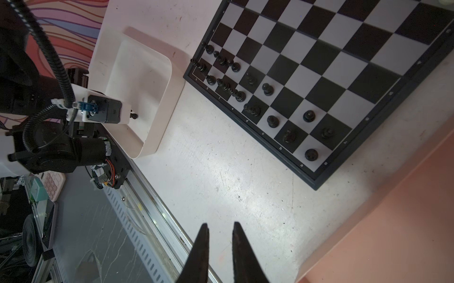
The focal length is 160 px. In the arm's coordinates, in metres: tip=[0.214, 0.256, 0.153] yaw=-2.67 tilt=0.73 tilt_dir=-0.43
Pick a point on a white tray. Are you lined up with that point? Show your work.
White tray: pixel (134, 75)
Where the gripper would land if lowered vertically: (267, 188)
Offset right in the picture ~ -0.294 m
Offset up in the picture ~ 0.217 m
Picture right, in the arm's axes = (cos(yaw), sin(yaw)) = (cos(-2.67), sin(-2.67)) = (-0.891, -0.454)
Picture up, in the arm's axes = (-sin(yaw), cos(yaw)) = (0.454, -0.891)
Move = offset right * picture right + offset up * picture up = -0.294 * (-0.891, -0.454) + 0.217 * (0.454, -0.891) = (0.360, -0.060) m
New position = tip + move = (0.214, 0.256) + (0.360, -0.060) = (0.574, 0.196) m
Distance to move = sqrt(0.360**2 + (-0.060)**2) = 0.365 m
Lined up (within 0.02 m)? 0.365 >= 0.02, so no
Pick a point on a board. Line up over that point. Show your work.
Board: pixel (342, 57)
Where the gripper would land if lowered vertically: (267, 188)
Offset right in the picture ~ 0.086 m
Offset up in the picture ~ 0.137 m
Picture right, in the arm's axes = (cos(yaw), sin(yaw)) = (cos(-2.67), sin(-2.67)) = (-0.891, -0.454)
Picture up, in the arm's axes = (-sin(yaw), cos(yaw)) = (0.454, -0.891)
Move = offset right * picture right + offset up * picture up = 0.086 * (-0.891, -0.454) + 0.137 * (0.454, -0.891) = (-0.014, -0.161) m
New position = tip + move = (0.214, 0.256) + (-0.014, -0.161) = (0.200, 0.095) m
Distance to move = sqrt((-0.014)**2 + (-0.161)**2) = 0.162 m
Lined up before the move (within 0.02 m)? 0.162 >= 0.02, so no
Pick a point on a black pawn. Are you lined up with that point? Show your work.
Black pawn: pixel (309, 115)
Where the gripper would land if lowered vertically: (267, 188)
Offset right in the picture ~ 0.053 m
Offset up in the picture ~ 0.083 m
Picture right, in the arm's axes = (cos(yaw), sin(yaw)) = (cos(-2.67), sin(-2.67)) = (-0.891, -0.454)
Picture up, in the arm's axes = (-sin(yaw), cos(yaw)) = (0.454, -0.891)
Move = offset right * picture right + offset up * picture up = 0.053 * (-0.891, -0.454) + 0.083 * (0.454, -0.891) = (-0.010, -0.098) m
New position = tip + move = (0.214, 0.256) + (-0.010, -0.098) = (0.204, 0.158) m
Distance to move = sqrt((-0.010)**2 + (-0.098)**2) = 0.099 m
Lined up (within 0.02 m)? 0.099 >= 0.02, so no
